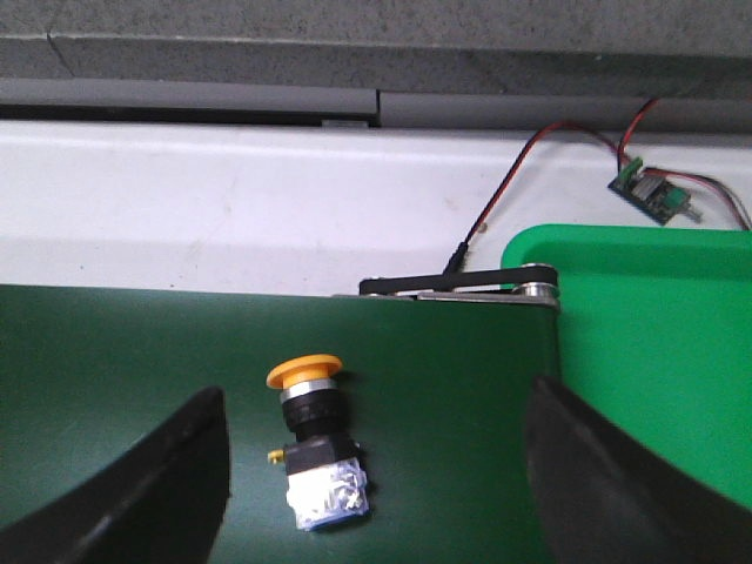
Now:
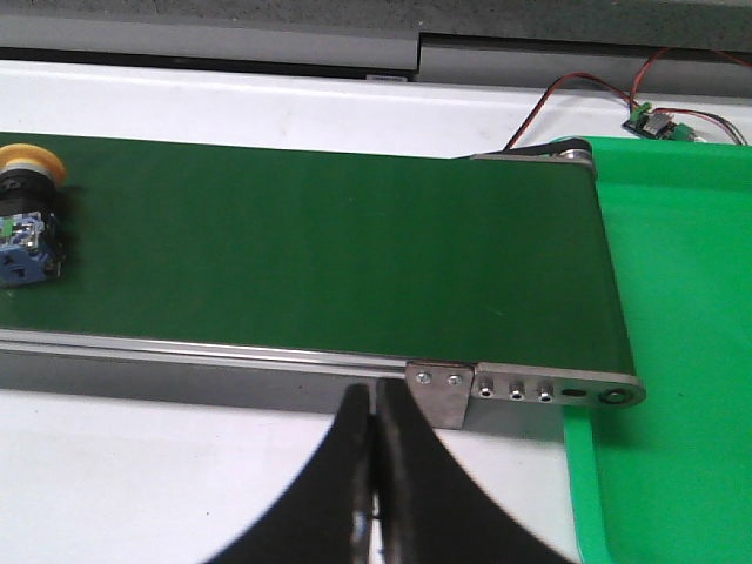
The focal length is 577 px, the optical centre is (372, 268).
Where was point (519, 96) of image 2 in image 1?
[495, 147]
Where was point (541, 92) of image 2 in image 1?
[521, 140]
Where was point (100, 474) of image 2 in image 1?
out of view
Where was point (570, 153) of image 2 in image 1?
[533, 286]
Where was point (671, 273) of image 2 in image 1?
[649, 397]
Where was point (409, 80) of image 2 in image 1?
[371, 125]
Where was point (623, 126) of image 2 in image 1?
[609, 187]
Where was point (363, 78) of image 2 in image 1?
[319, 124]
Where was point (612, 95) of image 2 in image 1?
[601, 143]
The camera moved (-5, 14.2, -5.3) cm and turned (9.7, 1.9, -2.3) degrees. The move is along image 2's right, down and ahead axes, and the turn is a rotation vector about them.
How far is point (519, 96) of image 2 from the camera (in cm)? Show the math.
Same point in image 1: (495, 147)
Lens distortion: small
With the camera's turn undone = (495, 147) rotated by (-9.7, -1.9, 2.3) degrees = (476, 251)
Parallax in y = 251 - 96 = 155 px
Pixels from centre = 251 - 268 = -17 px
Depth = (focal length * move down - pixels from centre * move ahead) / parallax = (577 * 14.2 - (-17) * (-5.3)) / 155 = (8193.4 - 90.1) / 155 = 8103.3 / 155 = 52.3 cm
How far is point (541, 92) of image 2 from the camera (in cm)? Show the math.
Same point in image 1: (521, 140)
Lens distortion: small
With the camera's turn undone = (521, 140) rotated by (-9.7, -1.9, 2.3) degrees = (501, 246)
Parallax in y = 246 - 92 = 154 px
Pixels from centre = 246 - 268 = -22 px
Depth = (focal length * move down - pixels from centre * move ahead) / parallax = (577 * 14.2 - (-22) * (-5.3)) / 154 = (8193.4 - 116.6) / 154 = 8076.8 / 154 = 52.4 cm
